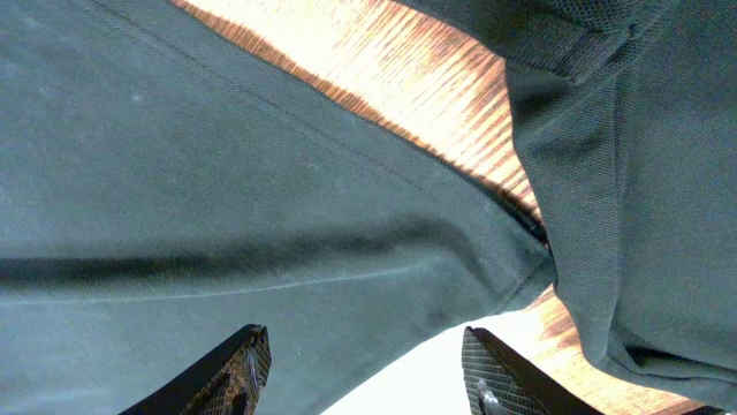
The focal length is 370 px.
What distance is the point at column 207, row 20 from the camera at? 5.5 inches, roughly.
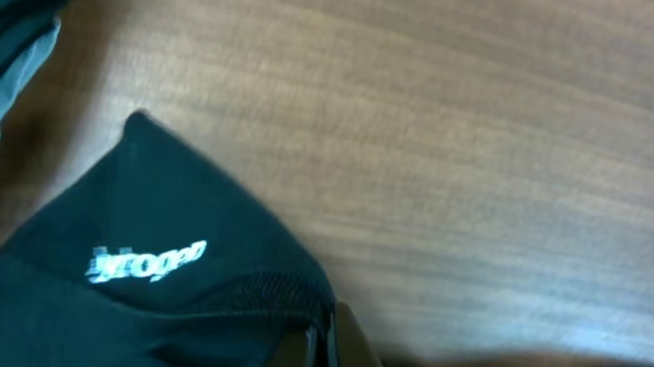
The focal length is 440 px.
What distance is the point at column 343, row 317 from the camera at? 3.3 inches, roughly.
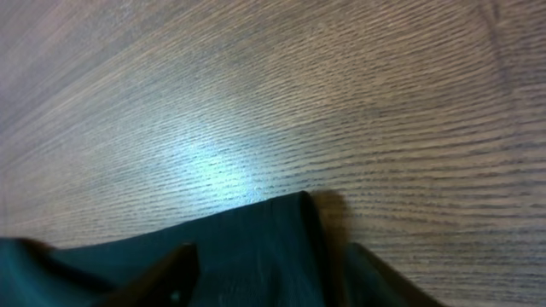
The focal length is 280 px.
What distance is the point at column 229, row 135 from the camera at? 6.1 inches, roughly.
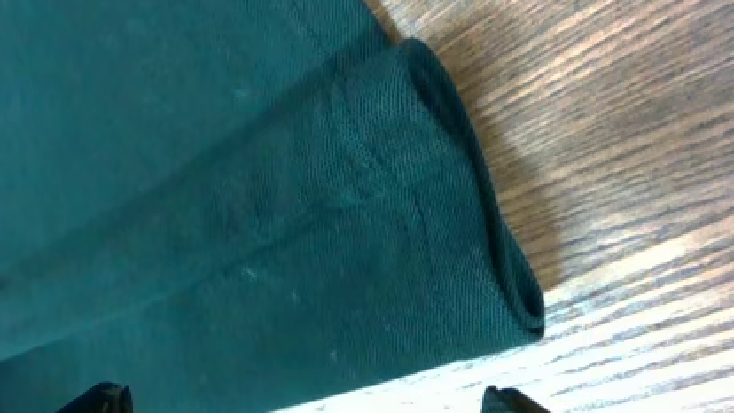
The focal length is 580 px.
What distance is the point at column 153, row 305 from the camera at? 7.7 inches, roughly.
